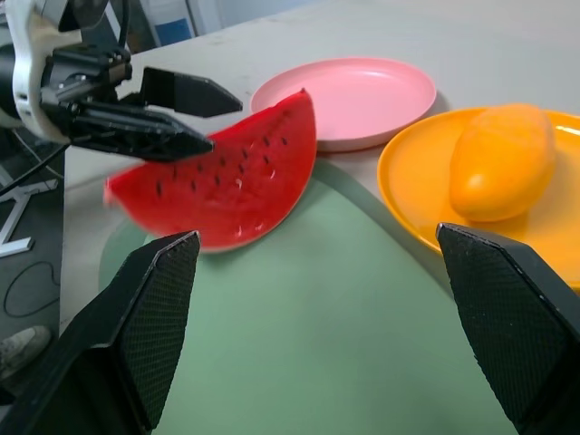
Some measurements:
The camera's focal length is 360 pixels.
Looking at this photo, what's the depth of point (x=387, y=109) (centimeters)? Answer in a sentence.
From the viewpoint of this photo, point (x=387, y=109) is 36.5 cm away.
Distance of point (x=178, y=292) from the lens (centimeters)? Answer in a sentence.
The distance from the camera to point (x=178, y=292) is 8.3 cm.
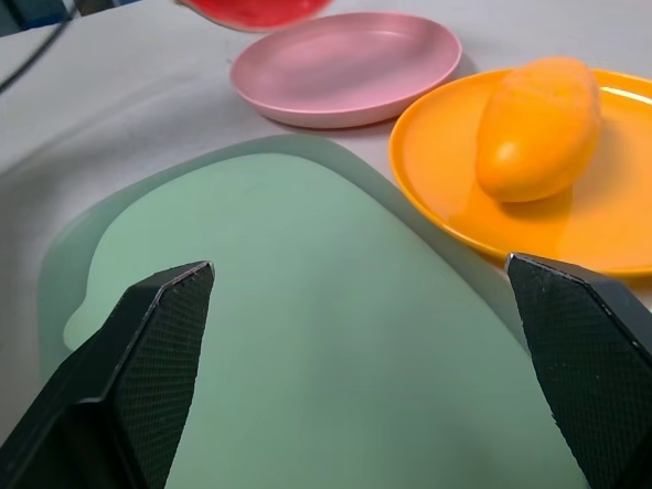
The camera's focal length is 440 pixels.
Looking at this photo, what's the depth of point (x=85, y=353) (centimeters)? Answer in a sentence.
From the viewpoint of this photo, point (x=85, y=353) is 6.2 cm away.
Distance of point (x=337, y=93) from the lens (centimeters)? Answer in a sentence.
The distance from the camera to point (x=337, y=93) is 35.6 cm.
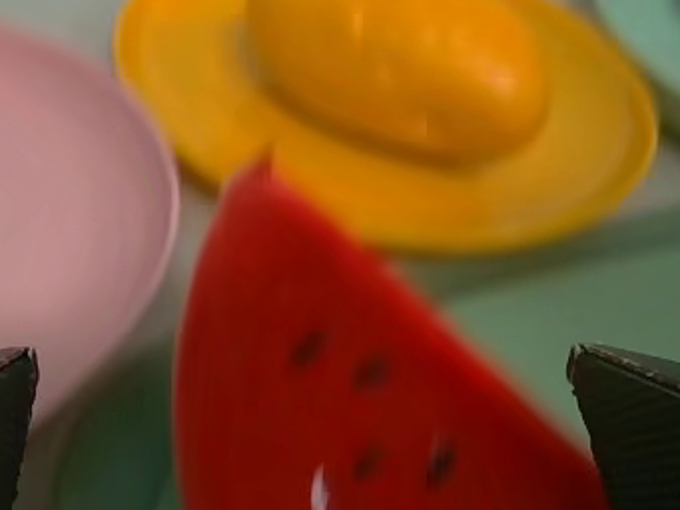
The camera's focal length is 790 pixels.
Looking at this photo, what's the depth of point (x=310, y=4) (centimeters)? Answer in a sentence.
From the viewpoint of this photo, point (x=310, y=4) is 26.3 cm away.
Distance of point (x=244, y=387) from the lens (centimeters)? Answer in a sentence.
The distance from the camera to point (x=244, y=387) is 12.9 cm.
